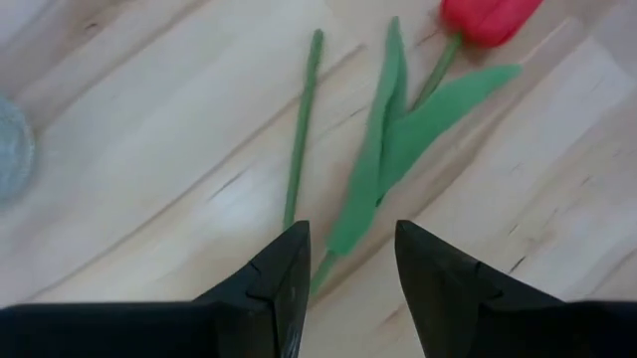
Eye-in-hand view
The distance of pixel <476, 171> from the red tulip at <488, 19> is about 6.3 cm.
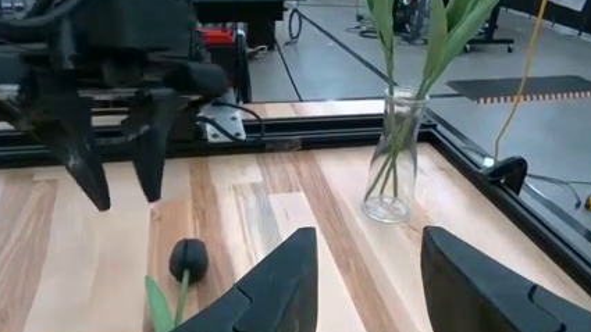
The distance of pixel <14, 211> from the black tulip at <189, 257> is about 22.6 cm.
